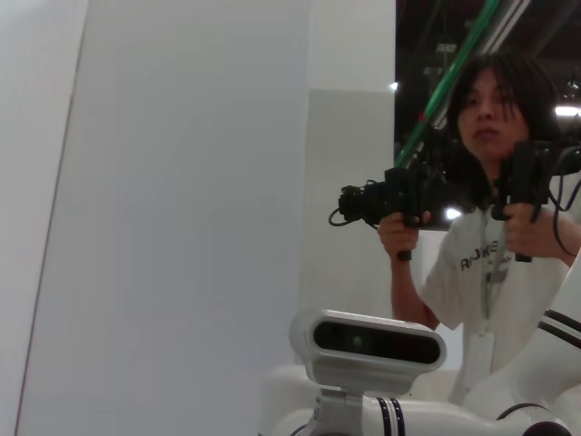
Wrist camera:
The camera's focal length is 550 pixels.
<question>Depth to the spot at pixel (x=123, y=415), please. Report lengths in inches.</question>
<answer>30.7 in from the camera.</answer>
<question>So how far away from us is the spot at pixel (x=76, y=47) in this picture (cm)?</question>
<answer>Estimated at 91.2 cm.</answer>
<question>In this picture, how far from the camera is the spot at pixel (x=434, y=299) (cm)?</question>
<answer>Somewhere near 113.3 cm.</answer>
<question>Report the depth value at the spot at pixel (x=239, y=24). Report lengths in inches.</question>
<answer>Roughly 38.2 in from the viewpoint.</answer>
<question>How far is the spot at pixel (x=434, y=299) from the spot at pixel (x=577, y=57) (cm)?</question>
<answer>About 349.6 cm.</answer>
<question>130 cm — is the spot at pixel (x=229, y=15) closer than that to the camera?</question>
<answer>yes</answer>
